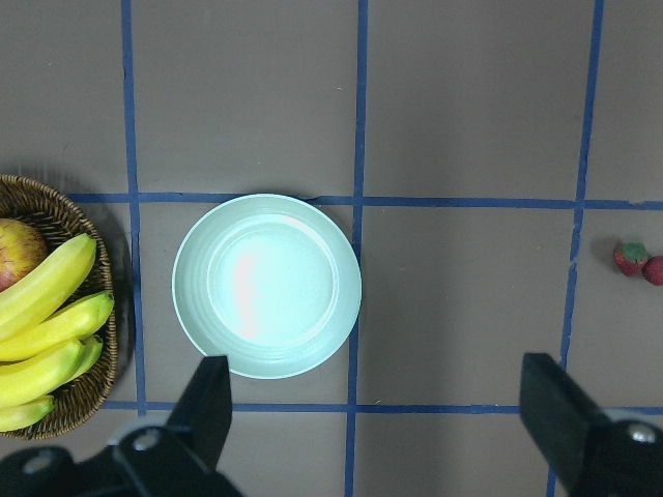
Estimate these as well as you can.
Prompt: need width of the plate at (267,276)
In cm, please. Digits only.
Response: 19.6

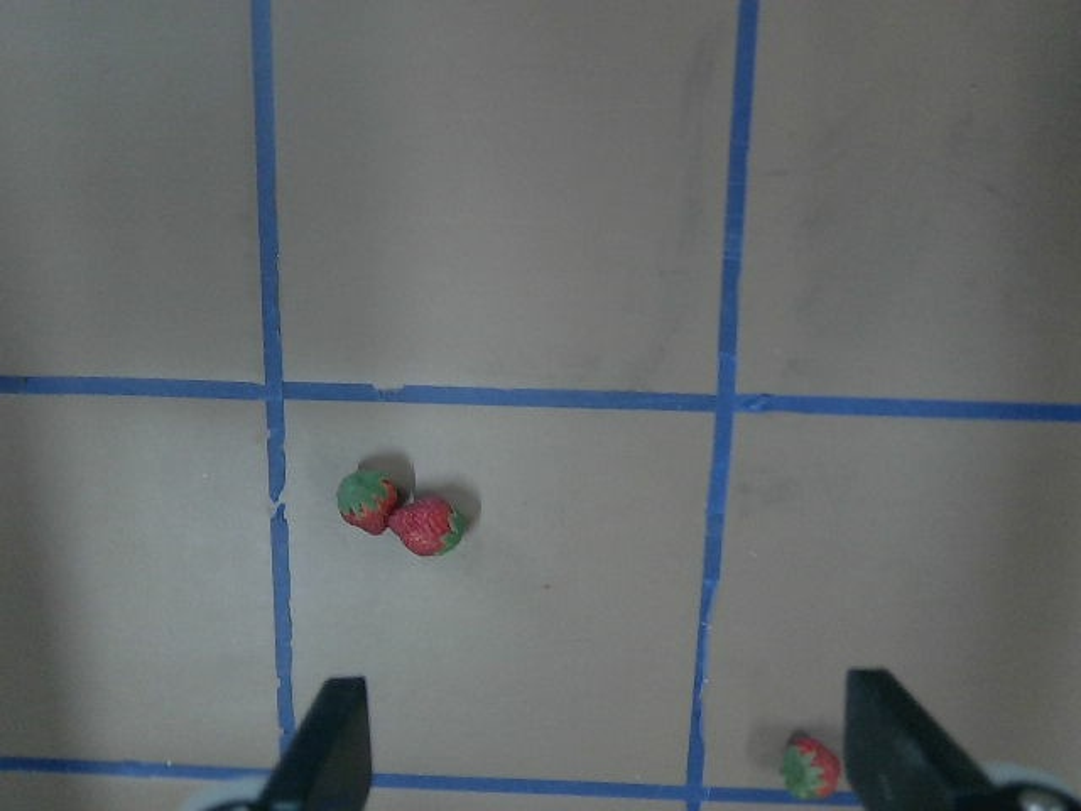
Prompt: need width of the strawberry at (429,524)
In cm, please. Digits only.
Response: 3.2

